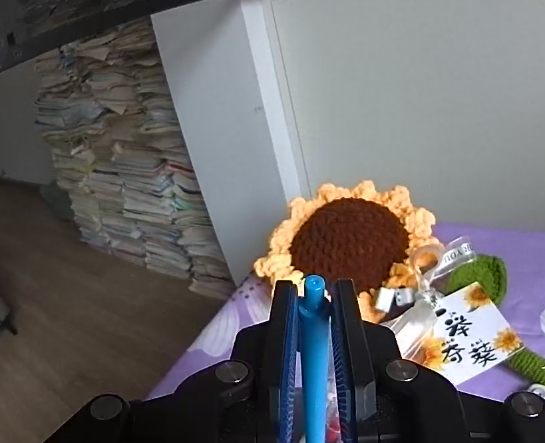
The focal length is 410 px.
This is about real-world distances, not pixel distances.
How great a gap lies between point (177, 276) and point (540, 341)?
1224 mm

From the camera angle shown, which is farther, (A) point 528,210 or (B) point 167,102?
(B) point 167,102

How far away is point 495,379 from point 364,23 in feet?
1.802

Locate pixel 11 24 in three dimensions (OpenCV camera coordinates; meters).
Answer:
(-0.268, -0.186, 0.316)

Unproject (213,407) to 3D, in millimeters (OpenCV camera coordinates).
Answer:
(-11, 34, 69)

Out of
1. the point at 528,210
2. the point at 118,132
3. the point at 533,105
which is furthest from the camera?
the point at 118,132

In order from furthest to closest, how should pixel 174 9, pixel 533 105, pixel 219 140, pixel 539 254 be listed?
1. pixel 219 140
2. pixel 174 9
3. pixel 533 105
4. pixel 539 254

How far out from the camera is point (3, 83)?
203.6 centimetres

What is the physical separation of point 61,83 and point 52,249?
885mm

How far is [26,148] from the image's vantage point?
2.258 meters

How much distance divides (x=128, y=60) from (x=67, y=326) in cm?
91.6

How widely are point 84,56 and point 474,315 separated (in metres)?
1.150

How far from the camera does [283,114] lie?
2.502 ft

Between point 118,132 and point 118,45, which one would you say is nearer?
point 118,45

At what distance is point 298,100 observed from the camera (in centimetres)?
74.6

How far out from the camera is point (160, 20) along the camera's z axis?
0.716 metres

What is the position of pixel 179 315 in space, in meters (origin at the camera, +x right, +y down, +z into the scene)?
(-0.293, 0.295, 1.241)

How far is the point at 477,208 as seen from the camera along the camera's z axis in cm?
68.5

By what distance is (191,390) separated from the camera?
0.074m

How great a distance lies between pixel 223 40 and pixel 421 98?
1.179 feet

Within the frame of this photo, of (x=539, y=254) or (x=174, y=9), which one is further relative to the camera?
(x=174, y=9)

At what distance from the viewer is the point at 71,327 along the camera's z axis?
1.280 m

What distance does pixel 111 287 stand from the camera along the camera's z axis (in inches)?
56.13
